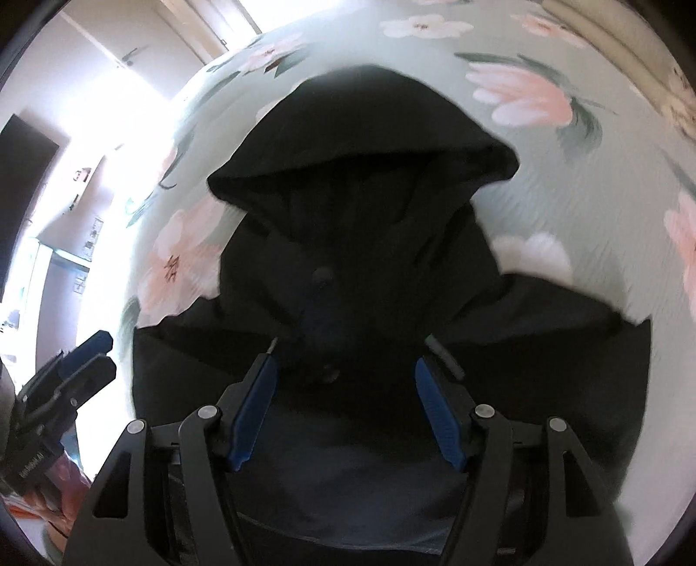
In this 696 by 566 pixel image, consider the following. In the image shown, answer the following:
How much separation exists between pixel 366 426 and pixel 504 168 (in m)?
0.204

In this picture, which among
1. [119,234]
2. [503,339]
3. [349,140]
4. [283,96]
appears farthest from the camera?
[119,234]

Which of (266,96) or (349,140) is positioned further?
(266,96)

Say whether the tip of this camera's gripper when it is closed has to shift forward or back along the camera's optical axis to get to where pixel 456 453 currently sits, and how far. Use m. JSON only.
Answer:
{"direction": "back", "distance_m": 0.059}

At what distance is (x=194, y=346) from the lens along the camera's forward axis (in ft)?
0.735

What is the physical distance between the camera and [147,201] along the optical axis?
403 mm

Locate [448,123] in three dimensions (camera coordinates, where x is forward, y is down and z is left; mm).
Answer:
(180, -140, -86)

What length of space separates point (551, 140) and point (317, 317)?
300mm

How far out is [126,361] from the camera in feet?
1.001

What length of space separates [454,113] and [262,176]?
7.41 inches

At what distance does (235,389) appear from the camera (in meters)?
0.095

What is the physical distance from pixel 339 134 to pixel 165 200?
35.5 cm

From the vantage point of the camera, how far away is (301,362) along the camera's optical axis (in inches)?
7.46

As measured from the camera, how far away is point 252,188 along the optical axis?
9.06 inches

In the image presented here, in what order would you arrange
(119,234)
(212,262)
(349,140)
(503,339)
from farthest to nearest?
(119,234) > (212,262) > (349,140) > (503,339)

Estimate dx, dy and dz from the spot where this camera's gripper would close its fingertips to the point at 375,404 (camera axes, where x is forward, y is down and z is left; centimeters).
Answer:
(3.7, 3.9, -1.9)

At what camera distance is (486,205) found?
0.198 metres

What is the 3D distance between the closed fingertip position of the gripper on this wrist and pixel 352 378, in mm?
52

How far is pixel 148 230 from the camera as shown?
1.206 feet

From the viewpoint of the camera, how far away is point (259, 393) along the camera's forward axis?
0.100m

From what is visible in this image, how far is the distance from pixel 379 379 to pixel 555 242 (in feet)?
0.597

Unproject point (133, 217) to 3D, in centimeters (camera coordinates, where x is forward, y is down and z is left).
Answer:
(41.5, -15.4, 44.5)

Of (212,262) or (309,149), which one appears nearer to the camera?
(309,149)

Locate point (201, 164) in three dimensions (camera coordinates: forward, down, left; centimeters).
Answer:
(35.8, -20.7, 23.6)

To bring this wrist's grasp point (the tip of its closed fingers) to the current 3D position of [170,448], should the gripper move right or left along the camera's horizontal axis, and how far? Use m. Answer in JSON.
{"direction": "left", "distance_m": 0.058}

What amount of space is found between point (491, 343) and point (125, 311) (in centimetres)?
49.7
